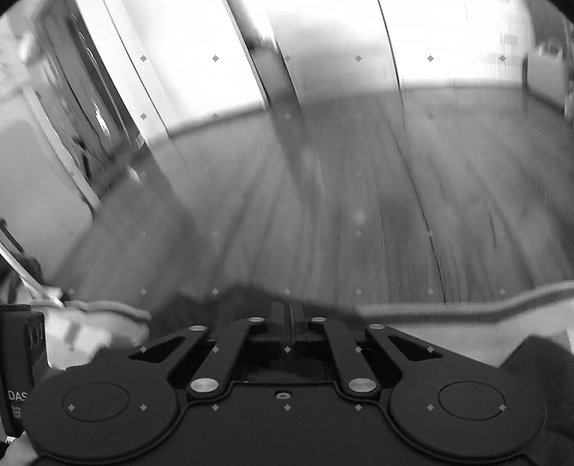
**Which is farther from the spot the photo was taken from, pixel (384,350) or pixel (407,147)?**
pixel (407,147)

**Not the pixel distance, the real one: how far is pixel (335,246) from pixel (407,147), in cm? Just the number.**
34.8

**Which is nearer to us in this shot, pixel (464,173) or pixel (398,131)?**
pixel (464,173)

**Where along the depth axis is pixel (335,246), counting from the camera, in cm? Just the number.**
41.0

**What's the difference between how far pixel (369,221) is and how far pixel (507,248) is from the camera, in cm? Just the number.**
13.3

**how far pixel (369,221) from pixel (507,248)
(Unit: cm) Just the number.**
23.3

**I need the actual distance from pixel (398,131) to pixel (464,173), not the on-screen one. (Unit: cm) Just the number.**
26.0

